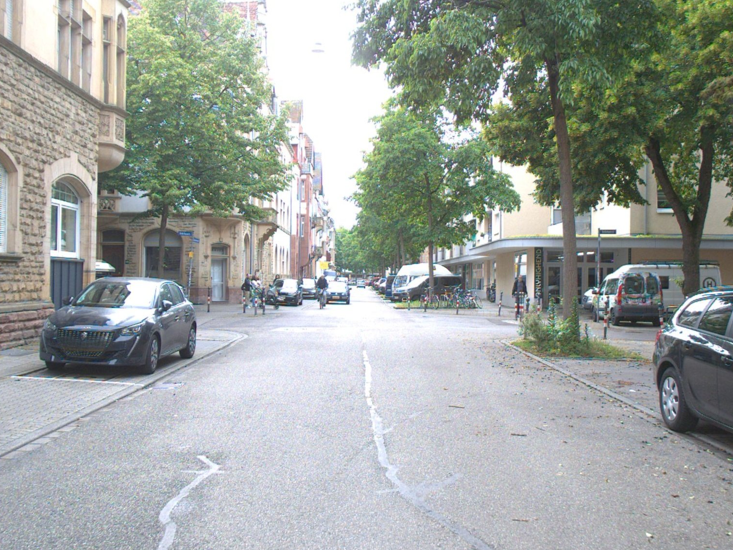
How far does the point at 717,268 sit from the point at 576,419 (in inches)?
1111

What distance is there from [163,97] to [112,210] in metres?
13.9

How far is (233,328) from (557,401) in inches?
602

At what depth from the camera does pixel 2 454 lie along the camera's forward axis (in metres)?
6.78

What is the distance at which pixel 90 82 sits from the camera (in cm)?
1855

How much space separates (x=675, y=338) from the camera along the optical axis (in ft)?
27.6

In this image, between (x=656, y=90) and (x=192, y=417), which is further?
(x=656, y=90)

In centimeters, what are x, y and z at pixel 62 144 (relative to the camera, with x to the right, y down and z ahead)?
(-661, -270, 1684)

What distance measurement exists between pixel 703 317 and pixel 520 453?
272cm

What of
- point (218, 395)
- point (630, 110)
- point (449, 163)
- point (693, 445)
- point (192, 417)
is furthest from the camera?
point (449, 163)

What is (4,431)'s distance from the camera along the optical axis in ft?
24.9

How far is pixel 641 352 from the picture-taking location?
1579 cm

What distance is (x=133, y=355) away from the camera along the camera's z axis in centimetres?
1184

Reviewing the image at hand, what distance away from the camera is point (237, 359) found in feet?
48.9

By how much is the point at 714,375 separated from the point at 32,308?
12563mm

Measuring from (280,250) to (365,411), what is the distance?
54719 millimetres

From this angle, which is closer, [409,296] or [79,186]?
[79,186]

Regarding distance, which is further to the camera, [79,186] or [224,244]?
[224,244]

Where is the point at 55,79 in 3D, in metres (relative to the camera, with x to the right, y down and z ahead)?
(-6.55, -3.92, 16.35)

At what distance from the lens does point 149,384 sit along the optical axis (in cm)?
1146

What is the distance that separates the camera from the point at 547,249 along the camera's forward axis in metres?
40.1

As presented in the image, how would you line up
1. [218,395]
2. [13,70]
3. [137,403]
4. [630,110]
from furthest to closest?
[630,110] → [13,70] → [218,395] → [137,403]

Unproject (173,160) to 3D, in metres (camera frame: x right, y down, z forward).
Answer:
(-7.59, -4.29, 30.62)
